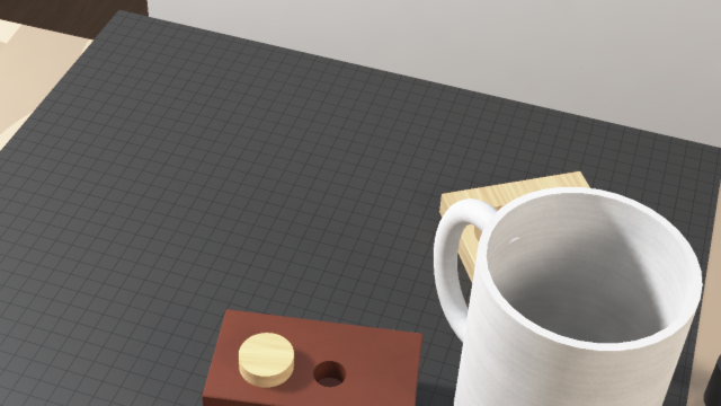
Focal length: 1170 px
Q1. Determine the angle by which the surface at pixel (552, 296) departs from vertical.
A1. Around 0°

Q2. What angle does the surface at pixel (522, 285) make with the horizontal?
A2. Around 90°

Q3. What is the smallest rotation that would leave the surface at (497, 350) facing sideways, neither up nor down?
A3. Around 0°

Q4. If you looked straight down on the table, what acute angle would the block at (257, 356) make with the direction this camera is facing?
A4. Around 85°

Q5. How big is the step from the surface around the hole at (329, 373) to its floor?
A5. Around 1cm

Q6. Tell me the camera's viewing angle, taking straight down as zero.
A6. Around 46°

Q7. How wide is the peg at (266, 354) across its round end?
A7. Around 2cm

